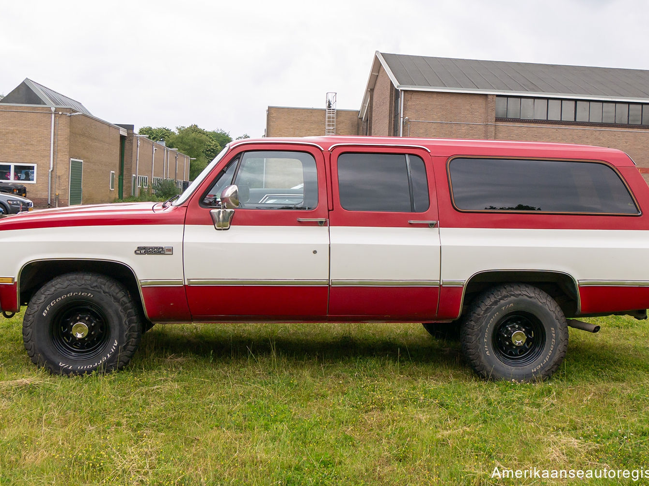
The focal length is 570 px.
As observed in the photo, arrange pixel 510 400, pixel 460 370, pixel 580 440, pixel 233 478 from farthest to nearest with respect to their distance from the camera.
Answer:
pixel 460 370
pixel 510 400
pixel 580 440
pixel 233 478

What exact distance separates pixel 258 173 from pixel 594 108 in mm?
33023

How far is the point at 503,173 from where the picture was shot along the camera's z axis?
486cm

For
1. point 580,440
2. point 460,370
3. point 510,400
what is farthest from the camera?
point 460,370

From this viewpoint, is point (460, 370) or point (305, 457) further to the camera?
point (460, 370)

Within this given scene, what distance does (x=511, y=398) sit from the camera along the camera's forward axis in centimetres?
432

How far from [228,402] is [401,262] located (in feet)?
5.73

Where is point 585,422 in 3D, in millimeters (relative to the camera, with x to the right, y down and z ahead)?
(1828, 1256, 3941)

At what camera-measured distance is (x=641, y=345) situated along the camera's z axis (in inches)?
241

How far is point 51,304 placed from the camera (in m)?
4.56

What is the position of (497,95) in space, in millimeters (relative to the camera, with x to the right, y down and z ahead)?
(9811, -8367, 31968)

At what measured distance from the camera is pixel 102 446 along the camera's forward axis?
3.44 m

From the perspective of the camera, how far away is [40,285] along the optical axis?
4981 millimetres

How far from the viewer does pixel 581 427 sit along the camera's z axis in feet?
12.7

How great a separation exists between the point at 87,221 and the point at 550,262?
383cm

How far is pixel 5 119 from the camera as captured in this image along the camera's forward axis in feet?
96.5

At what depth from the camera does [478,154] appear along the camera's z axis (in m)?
4.86

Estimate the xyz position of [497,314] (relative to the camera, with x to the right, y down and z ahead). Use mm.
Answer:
(1456, 601, 4745)

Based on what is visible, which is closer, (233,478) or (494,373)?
(233,478)

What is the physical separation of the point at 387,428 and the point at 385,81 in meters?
34.2

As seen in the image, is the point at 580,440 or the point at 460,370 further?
the point at 460,370

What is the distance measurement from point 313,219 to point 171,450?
2.04 m

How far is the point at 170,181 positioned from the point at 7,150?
566 inches
